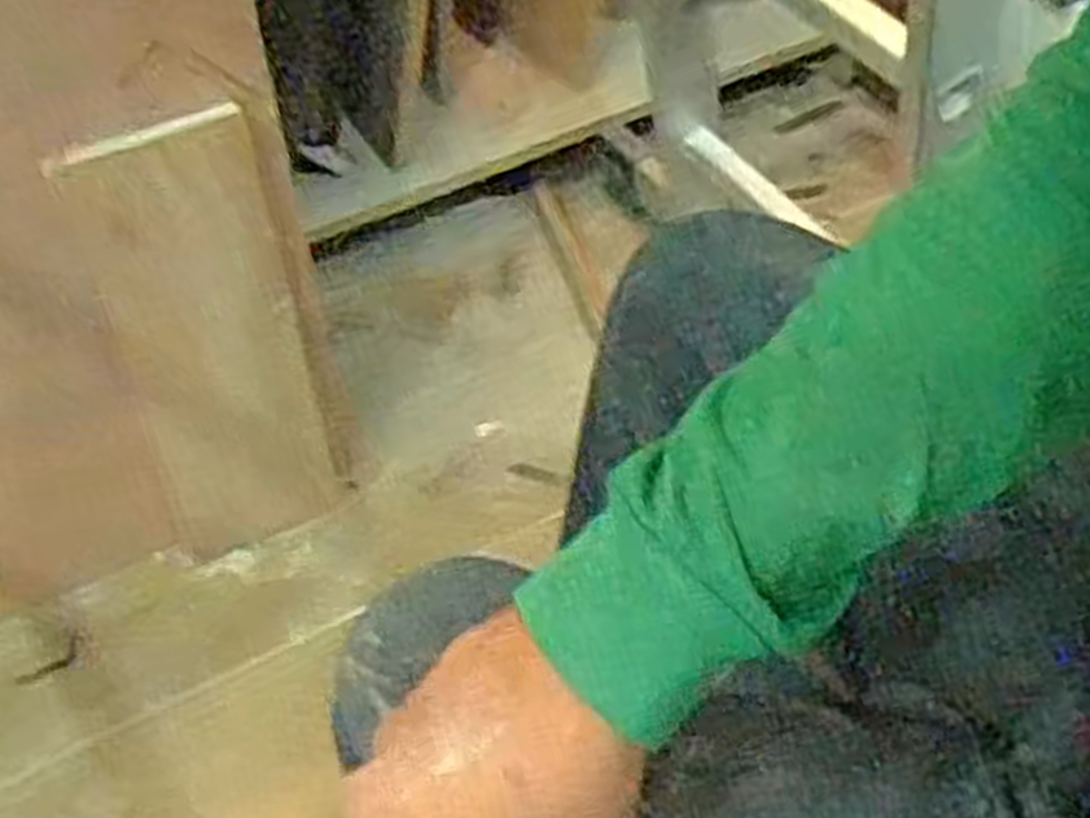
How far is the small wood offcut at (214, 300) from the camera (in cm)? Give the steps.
Endpoints: (139, 129), (278, 534)
Physical size: about 36.2 cm
Apparent size = sqrt((278 - 139)^2 + (534 - 129)^2) = 428 px
Focal length: about 1240 px
Distance = focal length * physical size / apparent size = 1240 * 36.2 / 428 = 104.9 cm
